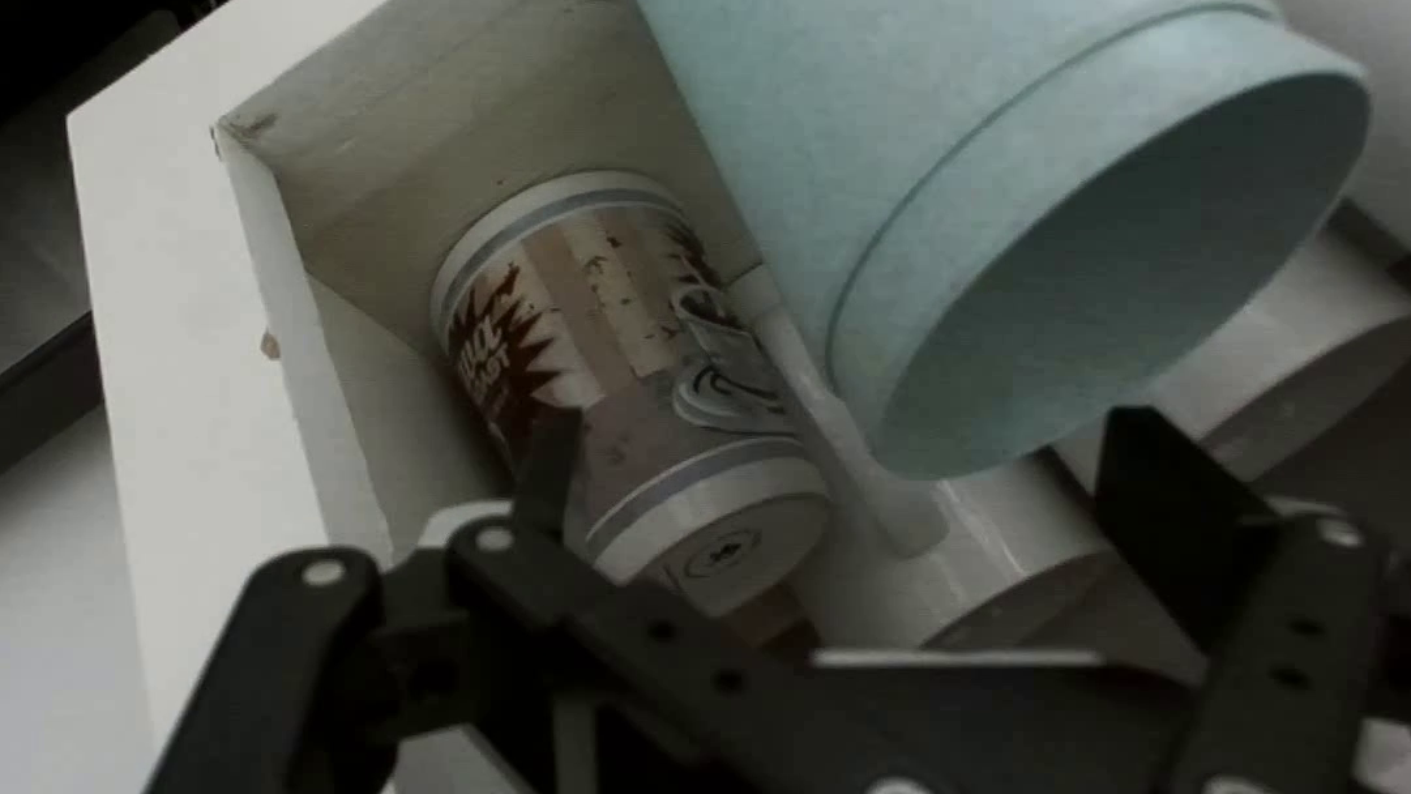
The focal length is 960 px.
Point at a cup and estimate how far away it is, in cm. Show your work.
Location: (585, 321)
Opposite edges: (515, 198), (744, 600)
Apparent span = √((744 - 515)² + (600 - 198)²) = 463 px
True span ≈ 13.2 cm
Depth = focal length × true span / apparent span = 960 × 13.2 / 463 = 27.4 cm
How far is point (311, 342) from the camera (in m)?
0.20
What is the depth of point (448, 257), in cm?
28.3
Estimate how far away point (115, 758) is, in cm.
55.4
